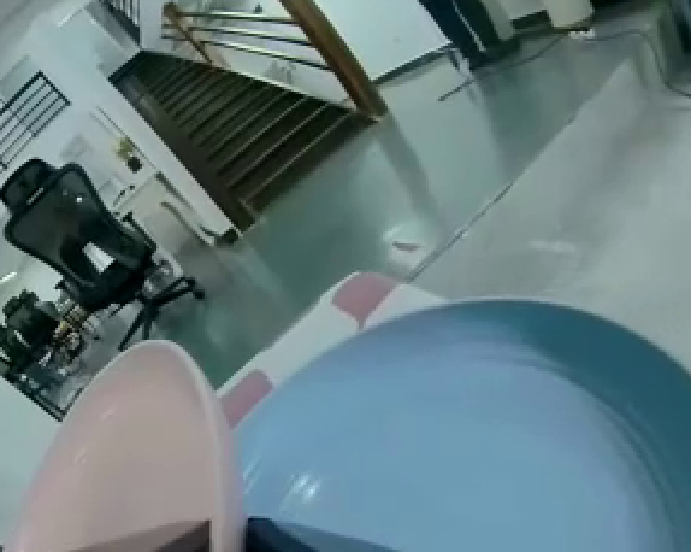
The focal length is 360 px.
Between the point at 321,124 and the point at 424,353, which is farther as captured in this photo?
the point at 321,124

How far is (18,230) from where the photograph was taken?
129.8cm

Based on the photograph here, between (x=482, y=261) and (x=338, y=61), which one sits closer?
(x=482, y=261)

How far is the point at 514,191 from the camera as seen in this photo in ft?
3.609

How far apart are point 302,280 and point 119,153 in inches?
84.80

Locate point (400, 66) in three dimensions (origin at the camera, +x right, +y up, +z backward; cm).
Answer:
(67.4, 227.3, -391.6)

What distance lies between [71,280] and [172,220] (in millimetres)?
2074

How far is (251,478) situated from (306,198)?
6.956ft

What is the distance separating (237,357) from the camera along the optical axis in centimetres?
122.9

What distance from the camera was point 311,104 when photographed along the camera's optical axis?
3.120m

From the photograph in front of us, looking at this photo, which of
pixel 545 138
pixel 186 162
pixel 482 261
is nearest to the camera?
pixel 482 261

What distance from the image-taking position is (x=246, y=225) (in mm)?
2480

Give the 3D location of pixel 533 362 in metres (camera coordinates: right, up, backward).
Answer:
(0.089, -0.037, -0.166)

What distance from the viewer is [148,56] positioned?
495.6 cm

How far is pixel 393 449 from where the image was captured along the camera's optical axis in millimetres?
180

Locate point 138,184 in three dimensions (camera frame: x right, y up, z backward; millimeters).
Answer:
(-1557, 772, -2527)

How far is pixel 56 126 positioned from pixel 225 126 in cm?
374.5

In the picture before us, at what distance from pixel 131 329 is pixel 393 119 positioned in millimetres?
2226

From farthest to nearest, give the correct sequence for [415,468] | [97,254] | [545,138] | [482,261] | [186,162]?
1. [186,162]
2. [97,254]
3. [545,138]
4. [482,261]
5. [415,468]

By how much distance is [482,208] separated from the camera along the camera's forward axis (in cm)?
114.1

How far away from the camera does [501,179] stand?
3.977ft

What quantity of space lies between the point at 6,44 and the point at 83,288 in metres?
6.405
